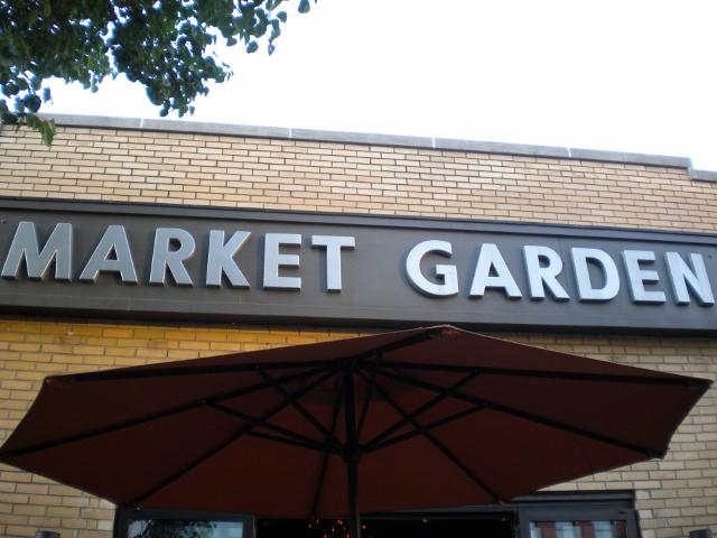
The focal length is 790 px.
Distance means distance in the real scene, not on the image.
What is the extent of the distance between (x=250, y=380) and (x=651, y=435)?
1741 millimetres

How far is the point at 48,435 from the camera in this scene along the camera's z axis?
3.14 m

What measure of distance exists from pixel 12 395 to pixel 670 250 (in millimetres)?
5194

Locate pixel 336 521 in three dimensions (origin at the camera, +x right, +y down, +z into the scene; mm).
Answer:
(-184, 2133, 6676)

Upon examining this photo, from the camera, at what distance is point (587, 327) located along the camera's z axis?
6137 millimetres

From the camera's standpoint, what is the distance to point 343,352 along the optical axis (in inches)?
115

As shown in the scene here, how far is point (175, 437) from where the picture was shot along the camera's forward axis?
3625mm

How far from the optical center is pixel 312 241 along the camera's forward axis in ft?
19.8

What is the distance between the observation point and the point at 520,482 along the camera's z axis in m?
4.00

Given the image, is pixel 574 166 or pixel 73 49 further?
pixel 574 166

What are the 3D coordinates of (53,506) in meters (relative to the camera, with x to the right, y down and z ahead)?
(-2.01, 1.56, 5.21)

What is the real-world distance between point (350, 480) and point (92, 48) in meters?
3.52

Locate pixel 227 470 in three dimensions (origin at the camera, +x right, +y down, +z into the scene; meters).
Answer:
(-0.66, 1.01, 3.99)

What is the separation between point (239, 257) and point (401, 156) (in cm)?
174

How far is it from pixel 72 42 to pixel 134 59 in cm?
44

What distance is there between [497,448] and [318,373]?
3.46 ft

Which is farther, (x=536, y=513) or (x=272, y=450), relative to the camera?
(x=536, y=513)

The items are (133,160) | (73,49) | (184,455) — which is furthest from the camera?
(133,160)

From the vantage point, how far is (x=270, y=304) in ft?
19.0

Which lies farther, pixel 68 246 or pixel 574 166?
pixel 574 166

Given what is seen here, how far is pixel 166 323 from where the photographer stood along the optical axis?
5.79 metres

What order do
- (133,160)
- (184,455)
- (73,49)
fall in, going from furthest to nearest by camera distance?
(133,160) → (73,49) → (184,455)

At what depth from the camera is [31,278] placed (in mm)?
5609
